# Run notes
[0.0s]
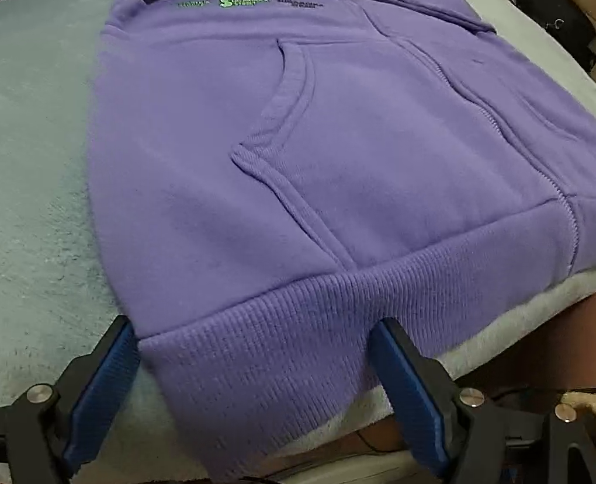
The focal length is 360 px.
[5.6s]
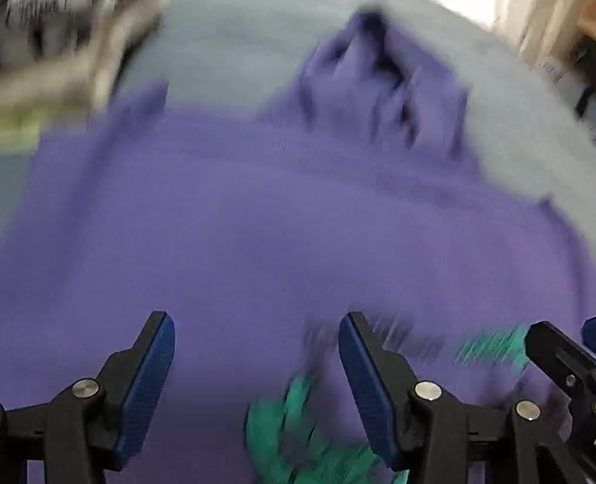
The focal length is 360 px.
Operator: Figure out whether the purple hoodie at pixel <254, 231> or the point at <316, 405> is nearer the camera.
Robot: point at <316, 405>
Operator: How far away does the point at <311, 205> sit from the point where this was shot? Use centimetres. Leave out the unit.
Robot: 20.7
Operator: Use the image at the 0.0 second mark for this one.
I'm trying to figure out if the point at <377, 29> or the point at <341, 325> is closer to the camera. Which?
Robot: point at <341, 325>
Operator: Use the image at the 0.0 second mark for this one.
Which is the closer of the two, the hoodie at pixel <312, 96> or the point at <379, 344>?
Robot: point at <379, 344>
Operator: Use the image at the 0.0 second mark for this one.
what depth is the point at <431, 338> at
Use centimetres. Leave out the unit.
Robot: 12.2
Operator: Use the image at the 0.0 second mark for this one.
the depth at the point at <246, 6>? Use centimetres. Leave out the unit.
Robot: 26.4
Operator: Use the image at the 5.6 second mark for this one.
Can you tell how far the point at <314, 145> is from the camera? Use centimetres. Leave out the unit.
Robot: 24.1
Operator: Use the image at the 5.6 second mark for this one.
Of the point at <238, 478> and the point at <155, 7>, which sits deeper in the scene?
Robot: point at <155, 7>
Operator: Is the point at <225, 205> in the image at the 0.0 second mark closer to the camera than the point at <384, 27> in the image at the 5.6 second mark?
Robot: yes
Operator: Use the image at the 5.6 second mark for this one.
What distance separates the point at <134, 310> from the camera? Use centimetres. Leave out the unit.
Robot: 14.5
